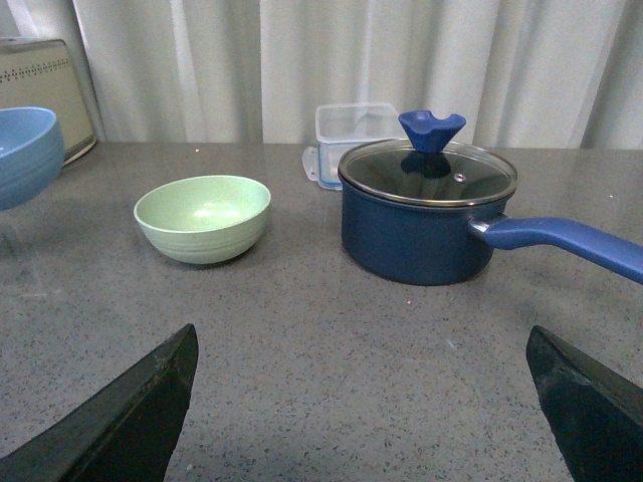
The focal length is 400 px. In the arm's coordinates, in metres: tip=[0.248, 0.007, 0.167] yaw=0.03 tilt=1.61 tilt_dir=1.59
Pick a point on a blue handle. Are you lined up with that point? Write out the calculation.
Blue handle: at (590, 243)
Spot straight below the gripper: below the picture
Offset right in the picture ≈ 0.165 m
Offset up in the picture ≈ 0.149 m
Picture right, in the arm's axes = (cos(yaw), sin(yaw)) = (cos(0.03), sin(0.03)) = (1.000, 0.030)
Picture up, in the arm's axes = (-sin(yaw), cos(yaw)) = (-0.030, 1.000)
Move = offset right × picture right + offset up × picture up = 0.165 × (1.000, 0.030) + 0.149 × (-0.030, 1.000) = (0.161, 0.154) m
Target = tip + move = (0.248, 0.007) + (0.161, 0.154) = (0.409, 0.161) m
Length of the move = √(0.161² + 0.154²) = 0.223 m
Lined up (within 0.02 m)? 0.223 ≥ 0.02, so no
